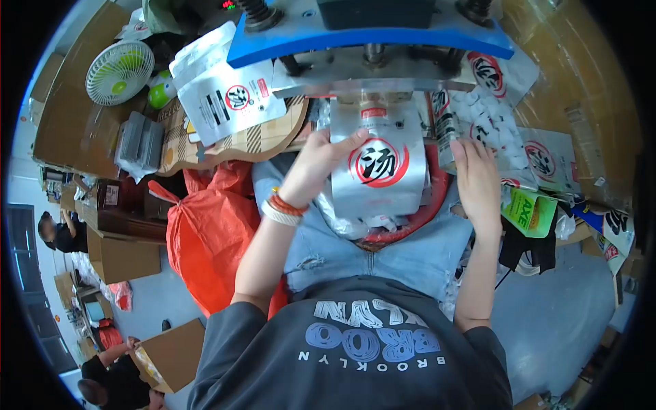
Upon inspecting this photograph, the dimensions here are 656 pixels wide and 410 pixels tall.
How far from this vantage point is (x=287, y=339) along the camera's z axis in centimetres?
21.9

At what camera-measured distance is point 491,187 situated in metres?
0.207

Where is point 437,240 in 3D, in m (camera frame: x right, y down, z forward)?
(0.251, 0.092, 0.438)

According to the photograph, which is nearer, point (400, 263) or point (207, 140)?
point (207, 140)

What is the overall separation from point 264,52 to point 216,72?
29.1cm

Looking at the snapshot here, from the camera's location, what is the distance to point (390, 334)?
0.759ft

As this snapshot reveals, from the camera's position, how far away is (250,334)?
0.730ft

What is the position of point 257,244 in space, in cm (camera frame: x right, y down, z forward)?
(-10.8, 6.5, 29.4)

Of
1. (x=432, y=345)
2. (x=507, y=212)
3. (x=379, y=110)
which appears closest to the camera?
(x=432, y=345)

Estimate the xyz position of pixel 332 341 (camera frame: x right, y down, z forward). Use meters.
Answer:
(0.002, 0.171, 0.214)

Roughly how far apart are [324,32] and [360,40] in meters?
0.026

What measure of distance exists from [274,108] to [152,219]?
157.5 cm

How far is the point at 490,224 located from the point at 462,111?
0.655 ft

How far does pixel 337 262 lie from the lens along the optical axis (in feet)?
1.497

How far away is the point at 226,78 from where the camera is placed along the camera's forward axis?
0.320 metres

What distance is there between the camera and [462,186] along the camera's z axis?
0.230 meters

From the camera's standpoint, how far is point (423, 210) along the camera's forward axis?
1.796 ft

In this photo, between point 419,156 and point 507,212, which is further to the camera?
point 507,212

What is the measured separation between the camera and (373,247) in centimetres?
53.7

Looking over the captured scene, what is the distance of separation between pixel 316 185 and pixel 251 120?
8.69 inches

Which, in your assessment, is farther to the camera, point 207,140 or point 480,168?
point 207,140

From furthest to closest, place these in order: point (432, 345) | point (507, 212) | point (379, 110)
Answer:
point (507, 212) > point (379, 110) > point (432, 345)

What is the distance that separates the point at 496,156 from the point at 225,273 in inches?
23.45
